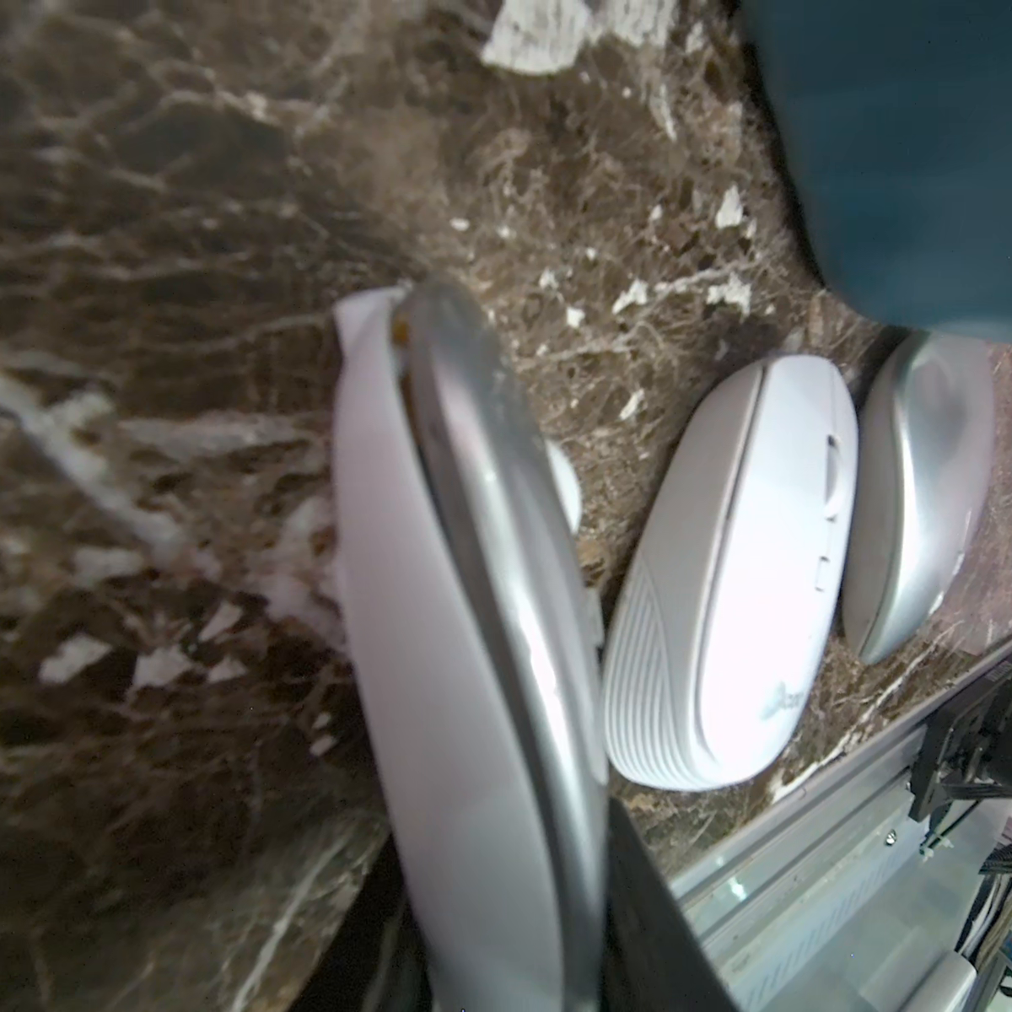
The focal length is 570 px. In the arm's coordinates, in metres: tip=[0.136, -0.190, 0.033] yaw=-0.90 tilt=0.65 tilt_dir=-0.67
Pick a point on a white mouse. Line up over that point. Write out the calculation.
White mouse: pixel (722, 623)
Spot straight below the gripper: (452, 750)
Error right in the image ≈ 0.047 m
Error up in the image ≈ 0.022 m
Image right, in the arm's axes = (cos(yaw), sin(yaw)) = (cos(-0.90), sin(-0.90)) = (0.622, -0.783)
Image up, in the arm's axes = (-sin(yaw), cos(yaw)) = (0.783, 0.622)
Move = error right * image right + error up * image up = 0.047 * (0.622, -0.783) + 0.022 * (0.783, 0.622) = (0.046, -0.023) m
Target = tip + move = (0.136, -0.190) + (0.046, -0.023) = (0.182, -0.213) m
Length of the move = sqrt(0.046^2 + (-0.023)^2) = 0.051 m
Lined up already (within 0.02 m)? 0.051 >= 0.02, so no
